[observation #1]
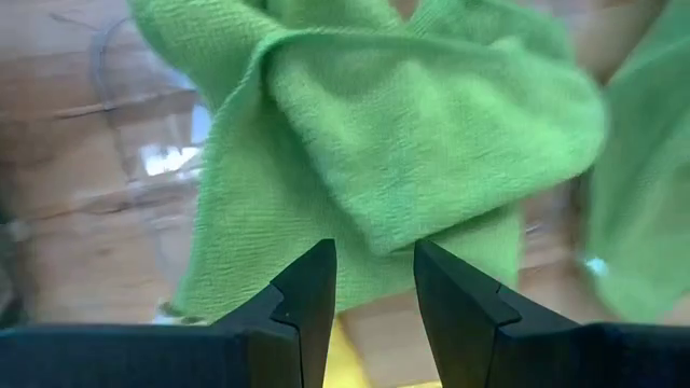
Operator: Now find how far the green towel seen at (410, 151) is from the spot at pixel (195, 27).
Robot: about 8.4cm
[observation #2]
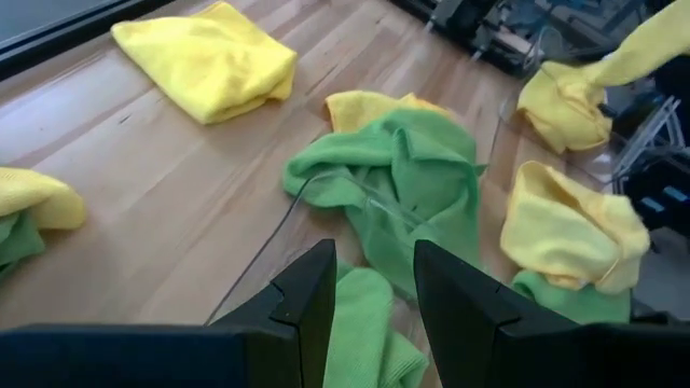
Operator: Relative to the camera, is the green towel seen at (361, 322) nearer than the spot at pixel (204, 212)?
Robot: yep
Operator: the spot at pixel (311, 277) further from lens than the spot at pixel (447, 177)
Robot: nope
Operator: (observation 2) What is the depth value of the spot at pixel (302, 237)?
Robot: about 35.7cm
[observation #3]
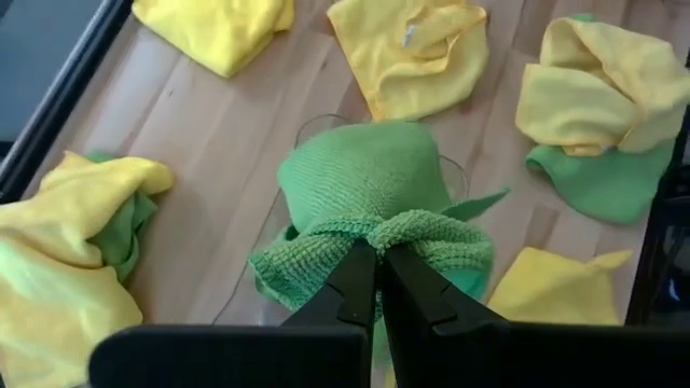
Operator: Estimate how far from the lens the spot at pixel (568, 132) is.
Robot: about 39.7cm
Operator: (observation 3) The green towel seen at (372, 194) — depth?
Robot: about 12.3cm
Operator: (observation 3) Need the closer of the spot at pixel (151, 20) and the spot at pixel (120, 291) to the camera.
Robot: the spot at pixel (120, 291)
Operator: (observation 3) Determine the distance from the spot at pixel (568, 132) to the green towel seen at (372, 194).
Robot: about 37.4cm
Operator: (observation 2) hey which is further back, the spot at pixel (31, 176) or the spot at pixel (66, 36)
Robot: the spot at pixel (66, 36)
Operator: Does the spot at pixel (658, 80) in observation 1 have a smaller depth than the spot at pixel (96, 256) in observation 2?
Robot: yep
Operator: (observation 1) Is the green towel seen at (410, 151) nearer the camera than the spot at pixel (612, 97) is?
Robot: yep
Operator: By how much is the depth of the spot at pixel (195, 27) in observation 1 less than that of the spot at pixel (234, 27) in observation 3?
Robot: 30.8cm
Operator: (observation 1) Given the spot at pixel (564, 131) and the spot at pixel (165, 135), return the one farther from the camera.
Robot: the spot at pixel (165, 135)
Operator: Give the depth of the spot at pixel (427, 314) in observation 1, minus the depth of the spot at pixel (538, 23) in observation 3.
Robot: -38.0cm
